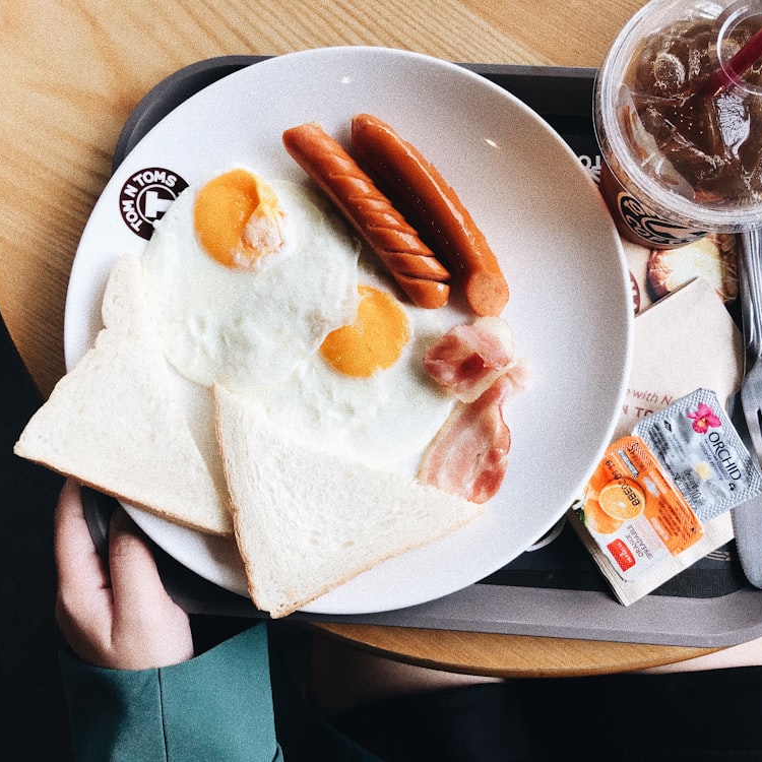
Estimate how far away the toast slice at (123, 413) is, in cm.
41.6
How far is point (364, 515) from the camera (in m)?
0.421
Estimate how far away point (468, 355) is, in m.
0.419
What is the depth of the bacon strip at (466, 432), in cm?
42.4
